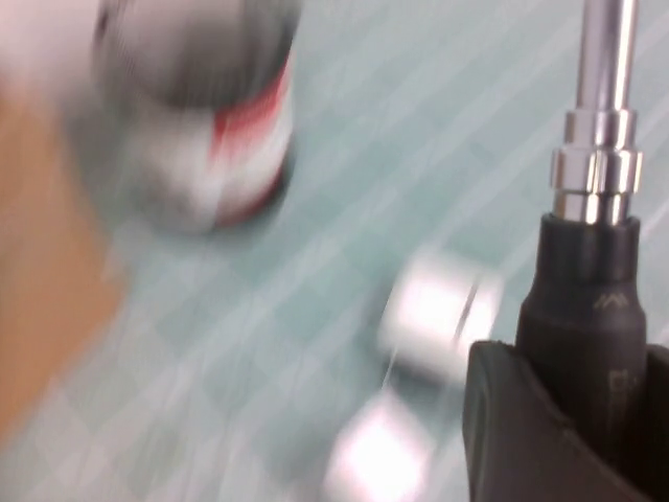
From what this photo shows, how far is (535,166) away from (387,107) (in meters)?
0.10

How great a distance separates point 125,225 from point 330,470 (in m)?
0.18

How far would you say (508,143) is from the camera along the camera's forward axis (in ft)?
1.28

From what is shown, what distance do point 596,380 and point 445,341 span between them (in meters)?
0.22

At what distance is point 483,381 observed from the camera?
0.10m

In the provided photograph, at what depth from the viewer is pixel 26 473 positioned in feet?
1.00

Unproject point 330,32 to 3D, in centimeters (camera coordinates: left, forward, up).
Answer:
(0.0, 43.7, 15.6)

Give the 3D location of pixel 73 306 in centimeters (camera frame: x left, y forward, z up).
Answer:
(12.3, 30.6, -2.3)

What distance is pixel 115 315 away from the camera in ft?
1.09

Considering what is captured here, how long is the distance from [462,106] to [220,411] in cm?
24.0

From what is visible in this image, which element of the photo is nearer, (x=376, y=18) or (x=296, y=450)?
(x=296, y=450)

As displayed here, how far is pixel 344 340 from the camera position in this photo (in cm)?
33.1

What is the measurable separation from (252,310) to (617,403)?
0.854 feet

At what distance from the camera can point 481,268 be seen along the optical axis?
0.35 m

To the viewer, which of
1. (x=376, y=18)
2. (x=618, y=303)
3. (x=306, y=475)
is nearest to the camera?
(x=618, y=303)

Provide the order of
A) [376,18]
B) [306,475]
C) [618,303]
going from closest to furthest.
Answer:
[618,303] < [306,475] < [376,18]

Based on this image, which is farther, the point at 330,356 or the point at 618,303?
the point at 330,356

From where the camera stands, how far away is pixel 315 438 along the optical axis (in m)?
0.31

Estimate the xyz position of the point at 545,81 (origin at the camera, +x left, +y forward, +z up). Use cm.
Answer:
(-14.0, 41.5, 11.6)

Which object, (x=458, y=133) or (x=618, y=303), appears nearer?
(x=618, y=303)

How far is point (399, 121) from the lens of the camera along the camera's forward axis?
401 millimetres

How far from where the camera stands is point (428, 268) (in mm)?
345

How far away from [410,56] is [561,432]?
38.5 cm
